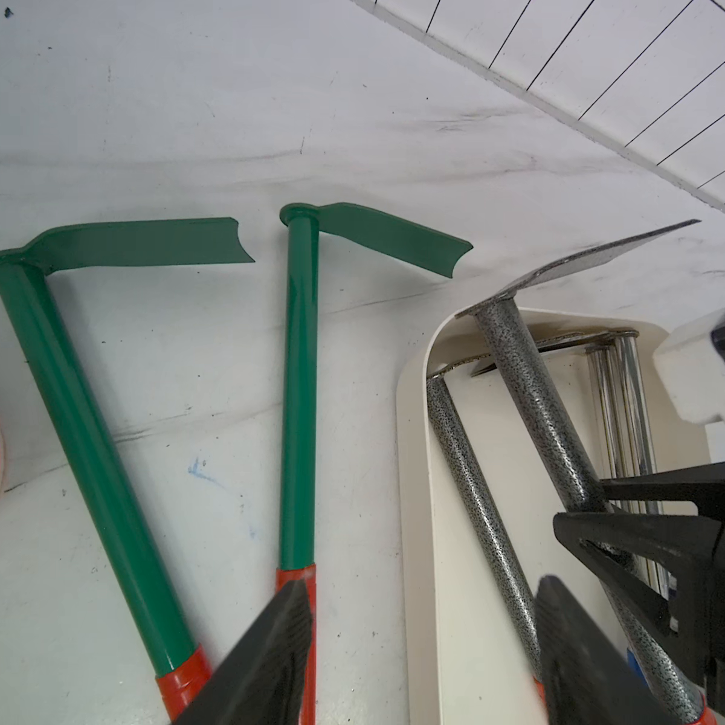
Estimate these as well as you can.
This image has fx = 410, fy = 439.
Straight-line range from the fingertips to the shaft @ (x=441, y=409): 21 centimetres.
